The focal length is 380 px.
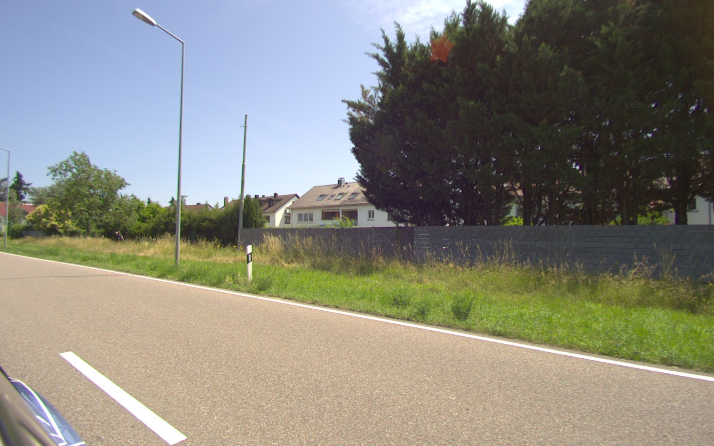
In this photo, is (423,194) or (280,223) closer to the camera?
(423,194)

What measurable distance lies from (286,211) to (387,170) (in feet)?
170

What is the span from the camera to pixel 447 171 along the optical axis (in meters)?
15.0

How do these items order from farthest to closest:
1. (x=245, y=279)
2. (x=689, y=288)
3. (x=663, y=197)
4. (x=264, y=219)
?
(x=264, y=219) > (x=663, y=197) > (x=245, y=279) > (x=689, y=288)

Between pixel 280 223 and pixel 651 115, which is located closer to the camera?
pixel 651 115

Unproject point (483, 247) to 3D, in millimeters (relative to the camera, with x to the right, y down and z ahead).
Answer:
(5528, 1052, 16886)

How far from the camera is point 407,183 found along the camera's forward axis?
17.6 metres

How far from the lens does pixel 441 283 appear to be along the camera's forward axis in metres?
9.80

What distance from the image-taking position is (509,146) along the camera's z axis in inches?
508

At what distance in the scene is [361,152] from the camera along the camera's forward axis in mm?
17756

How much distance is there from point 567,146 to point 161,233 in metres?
36.3

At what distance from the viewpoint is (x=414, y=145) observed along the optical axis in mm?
15483

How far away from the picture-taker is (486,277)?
32.8 ft

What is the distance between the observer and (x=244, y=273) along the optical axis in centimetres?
1192

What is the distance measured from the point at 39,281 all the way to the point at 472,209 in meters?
19.0

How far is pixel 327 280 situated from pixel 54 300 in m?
6.32

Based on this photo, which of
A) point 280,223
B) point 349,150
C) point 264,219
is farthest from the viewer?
point 280,223

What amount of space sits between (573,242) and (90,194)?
1878 inches

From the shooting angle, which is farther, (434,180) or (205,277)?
(434,180)

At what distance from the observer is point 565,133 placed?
11.8 metres

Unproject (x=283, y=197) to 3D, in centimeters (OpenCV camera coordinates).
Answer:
(-1529, -521, 7939)

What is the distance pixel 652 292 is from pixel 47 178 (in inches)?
2024

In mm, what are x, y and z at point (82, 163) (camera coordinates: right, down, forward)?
(-31107, -6592, 42831)
